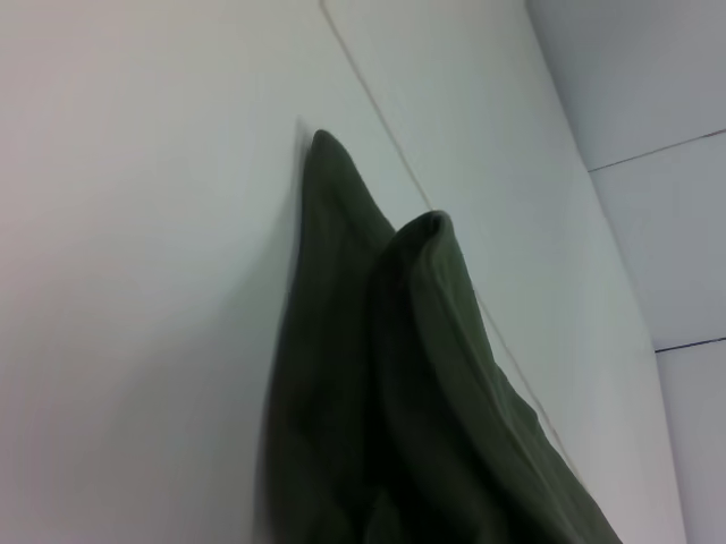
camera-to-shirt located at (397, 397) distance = 9.3 inches
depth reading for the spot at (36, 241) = 5.6 inches
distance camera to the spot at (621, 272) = 40.7 inches
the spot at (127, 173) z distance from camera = 6.7 inches
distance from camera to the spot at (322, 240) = 9.5 inches
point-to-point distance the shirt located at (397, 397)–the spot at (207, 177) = 3.8 inches
